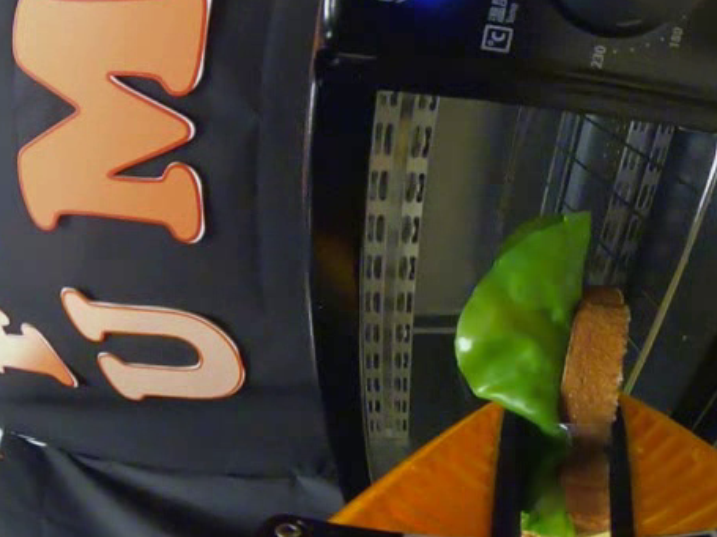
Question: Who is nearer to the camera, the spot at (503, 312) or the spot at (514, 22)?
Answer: spot at (514, 22)

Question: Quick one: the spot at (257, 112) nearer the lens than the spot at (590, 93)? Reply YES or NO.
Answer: NO.

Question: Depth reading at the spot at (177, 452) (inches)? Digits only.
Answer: 41.1

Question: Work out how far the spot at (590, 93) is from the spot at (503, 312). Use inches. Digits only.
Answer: 2.6

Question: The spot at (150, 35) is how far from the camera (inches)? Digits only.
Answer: 21.0

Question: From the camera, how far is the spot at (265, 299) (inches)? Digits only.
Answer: 30.4

